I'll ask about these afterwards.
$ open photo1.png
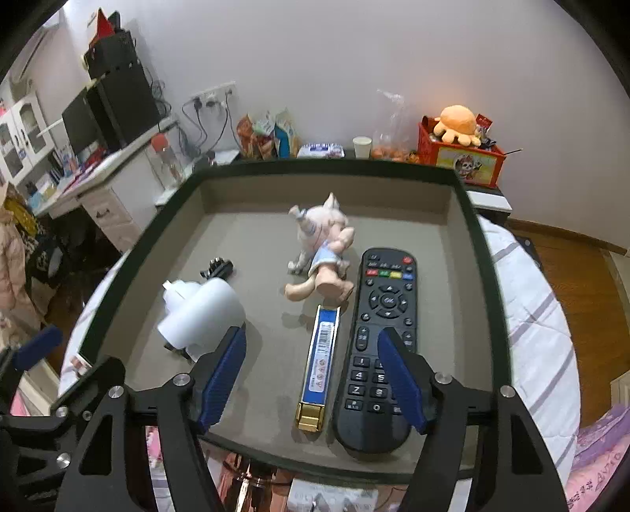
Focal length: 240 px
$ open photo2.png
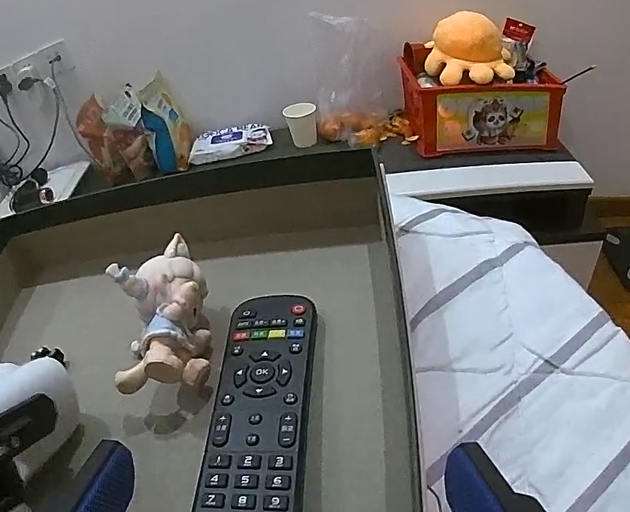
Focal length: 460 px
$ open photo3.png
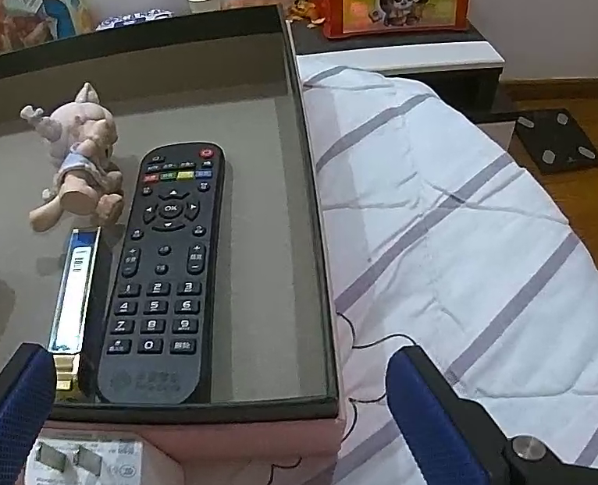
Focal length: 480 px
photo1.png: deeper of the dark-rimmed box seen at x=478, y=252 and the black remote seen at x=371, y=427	the dark-rimmed box
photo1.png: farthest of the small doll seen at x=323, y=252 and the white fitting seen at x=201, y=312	the small doll
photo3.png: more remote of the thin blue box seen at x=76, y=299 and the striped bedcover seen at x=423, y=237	the striped bedcover
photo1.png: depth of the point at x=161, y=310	7.8 inches
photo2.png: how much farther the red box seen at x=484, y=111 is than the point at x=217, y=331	24.7 inches
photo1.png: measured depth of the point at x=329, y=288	5.9 inches
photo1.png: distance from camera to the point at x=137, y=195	31.5 inches
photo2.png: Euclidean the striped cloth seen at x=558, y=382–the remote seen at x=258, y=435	5.7 inches
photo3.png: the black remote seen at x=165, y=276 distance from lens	7.7 inches
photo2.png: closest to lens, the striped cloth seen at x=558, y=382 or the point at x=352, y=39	the striped cloth seen at x=558, y=382
